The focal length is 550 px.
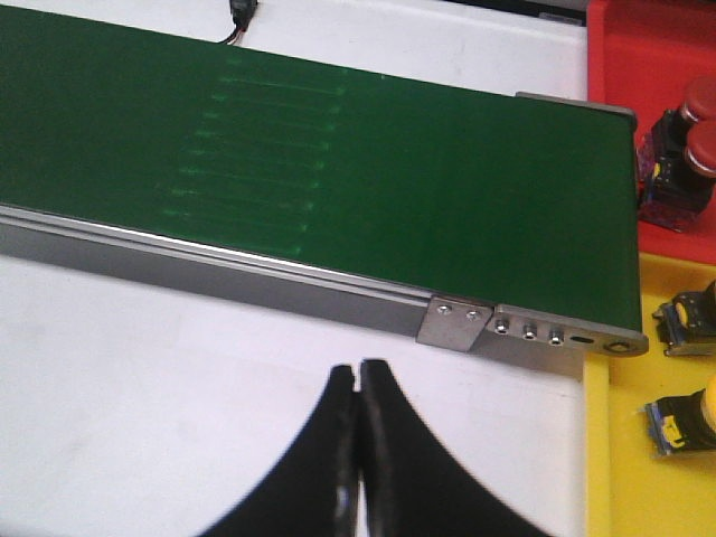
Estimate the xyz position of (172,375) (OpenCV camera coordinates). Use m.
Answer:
(-0.110, 0.073, 0.335)

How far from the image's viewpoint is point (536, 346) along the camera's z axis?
351 mm

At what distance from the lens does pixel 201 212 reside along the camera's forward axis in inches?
12.12

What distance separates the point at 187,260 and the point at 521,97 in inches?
9.07

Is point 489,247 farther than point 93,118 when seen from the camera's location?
No

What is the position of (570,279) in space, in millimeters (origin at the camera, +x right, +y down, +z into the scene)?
(115, 13, 296)

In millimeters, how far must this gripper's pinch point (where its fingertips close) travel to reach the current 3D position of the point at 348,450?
37

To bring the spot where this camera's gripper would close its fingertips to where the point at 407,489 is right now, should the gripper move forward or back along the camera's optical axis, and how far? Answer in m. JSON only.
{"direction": "back", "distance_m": 0.047}

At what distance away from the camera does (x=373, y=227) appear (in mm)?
307

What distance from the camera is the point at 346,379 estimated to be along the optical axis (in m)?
0.10

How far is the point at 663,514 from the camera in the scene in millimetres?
306

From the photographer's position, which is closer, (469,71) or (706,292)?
(706,292)

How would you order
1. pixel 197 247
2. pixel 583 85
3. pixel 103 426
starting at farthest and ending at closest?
pixel 583 85
pixel 103 426
pixel 197 247

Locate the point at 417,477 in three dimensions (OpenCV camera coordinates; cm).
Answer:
(0.8, 2.9, 7.2)

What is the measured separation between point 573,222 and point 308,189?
152 mm

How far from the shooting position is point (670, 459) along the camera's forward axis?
31.9 centimetres

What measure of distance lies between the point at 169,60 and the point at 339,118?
0.388 feet

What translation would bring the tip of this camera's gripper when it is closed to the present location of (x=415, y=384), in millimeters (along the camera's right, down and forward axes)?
(34, 47, 221)

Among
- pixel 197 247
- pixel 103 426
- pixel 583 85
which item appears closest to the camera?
pixel 197 247

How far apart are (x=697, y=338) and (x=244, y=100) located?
304 millimetres

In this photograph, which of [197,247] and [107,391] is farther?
[107,391]

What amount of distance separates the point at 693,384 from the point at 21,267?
432mm

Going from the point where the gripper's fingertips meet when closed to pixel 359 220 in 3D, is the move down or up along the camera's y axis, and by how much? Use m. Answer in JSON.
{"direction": "up", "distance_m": 0.051}

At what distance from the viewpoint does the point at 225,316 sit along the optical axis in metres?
0.35

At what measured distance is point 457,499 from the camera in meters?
0.07

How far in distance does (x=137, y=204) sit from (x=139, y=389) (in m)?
0.11

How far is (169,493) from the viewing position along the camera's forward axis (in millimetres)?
305
